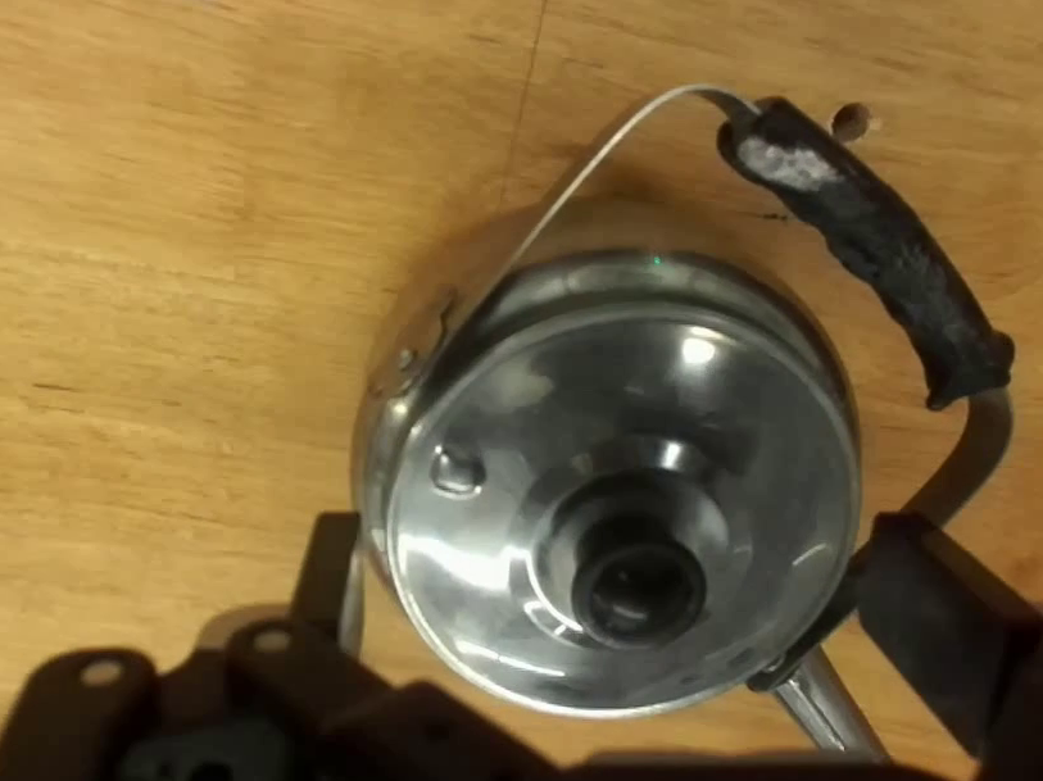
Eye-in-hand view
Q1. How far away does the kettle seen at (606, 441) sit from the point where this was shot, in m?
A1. The depth is 0.178 m.

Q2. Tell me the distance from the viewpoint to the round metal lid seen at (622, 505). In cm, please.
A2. The depth is 17.5 cm.

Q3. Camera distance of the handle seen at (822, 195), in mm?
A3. Close to 173 mm.

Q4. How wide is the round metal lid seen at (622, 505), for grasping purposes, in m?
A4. About 0.093 m across.

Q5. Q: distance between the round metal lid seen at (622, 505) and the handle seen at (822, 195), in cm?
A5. Around 6.8 cm, point to point.

